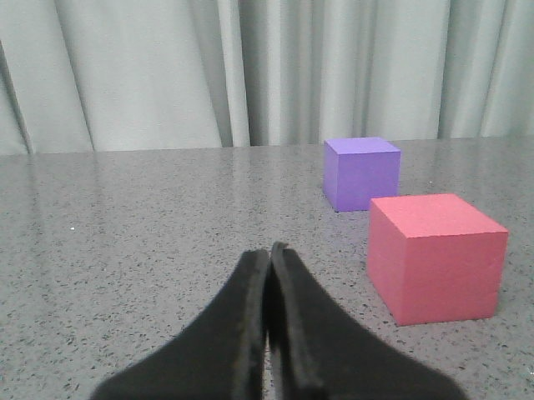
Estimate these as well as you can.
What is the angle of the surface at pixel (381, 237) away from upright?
1°
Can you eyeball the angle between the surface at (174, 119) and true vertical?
1°
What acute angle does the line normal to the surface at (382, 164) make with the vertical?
90°
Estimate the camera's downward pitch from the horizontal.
22°
